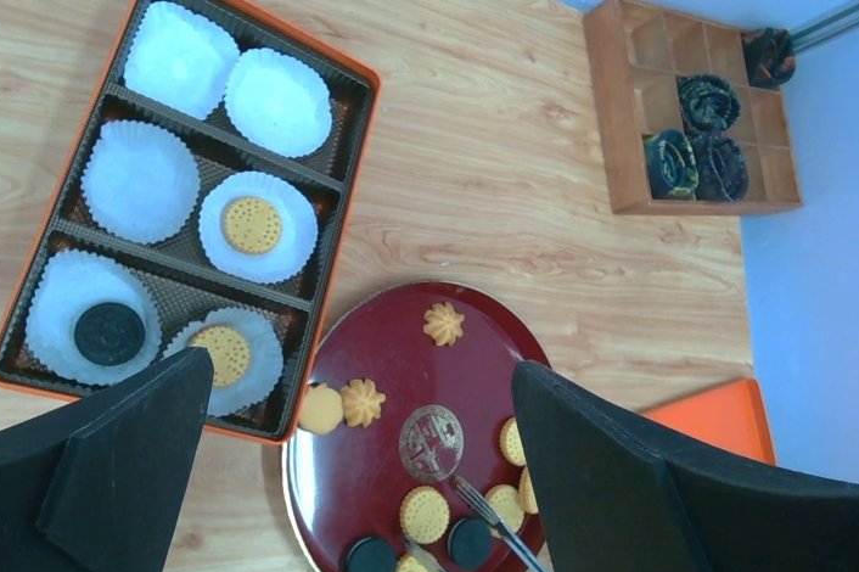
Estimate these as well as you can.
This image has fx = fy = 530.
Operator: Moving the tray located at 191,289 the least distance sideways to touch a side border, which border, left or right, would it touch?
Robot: left
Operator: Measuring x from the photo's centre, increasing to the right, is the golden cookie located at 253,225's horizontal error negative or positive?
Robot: negative
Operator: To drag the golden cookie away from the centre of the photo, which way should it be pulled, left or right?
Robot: left
